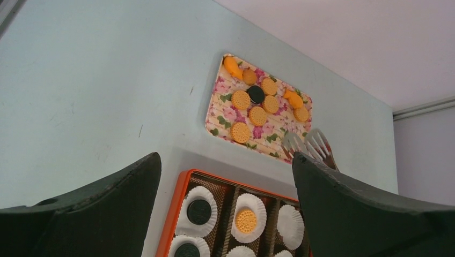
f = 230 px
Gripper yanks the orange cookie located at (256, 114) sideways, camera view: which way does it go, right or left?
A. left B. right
A
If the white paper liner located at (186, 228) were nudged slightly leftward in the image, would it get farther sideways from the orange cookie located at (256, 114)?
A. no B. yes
B
